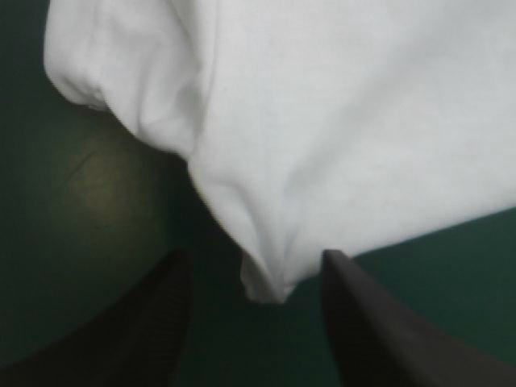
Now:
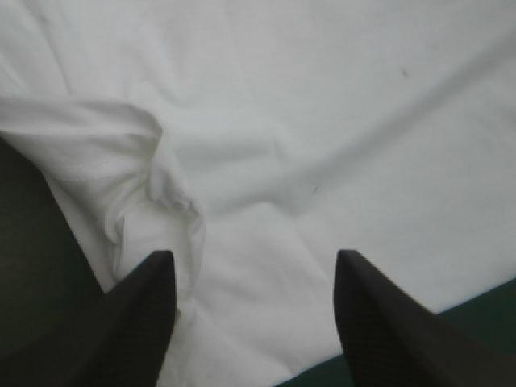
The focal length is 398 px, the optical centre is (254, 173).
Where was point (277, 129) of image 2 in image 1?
out of view
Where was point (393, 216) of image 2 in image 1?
out of view
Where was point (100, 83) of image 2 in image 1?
out of view
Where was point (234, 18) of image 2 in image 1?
out of view
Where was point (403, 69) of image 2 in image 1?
out of view
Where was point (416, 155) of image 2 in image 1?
out of view
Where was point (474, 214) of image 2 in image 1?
out of view
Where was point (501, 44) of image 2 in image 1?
out of view
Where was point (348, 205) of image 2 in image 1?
out of view
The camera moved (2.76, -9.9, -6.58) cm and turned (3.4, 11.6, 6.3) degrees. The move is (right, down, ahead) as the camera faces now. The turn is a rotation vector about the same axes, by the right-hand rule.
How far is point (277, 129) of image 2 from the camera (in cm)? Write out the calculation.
Match in image 1: out of view, so can't triangulate
Depth ≈ 20.8 cm
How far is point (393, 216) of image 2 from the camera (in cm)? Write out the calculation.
Match in image 1: out of view, so can't triangulate
Depth ≈ 22.5 cm
